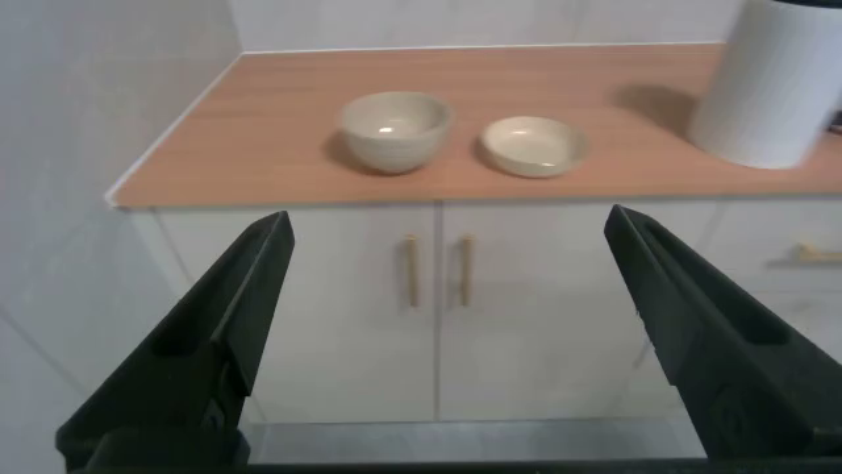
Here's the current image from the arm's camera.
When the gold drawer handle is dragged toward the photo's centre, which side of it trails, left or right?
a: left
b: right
b
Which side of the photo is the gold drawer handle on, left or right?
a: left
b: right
b
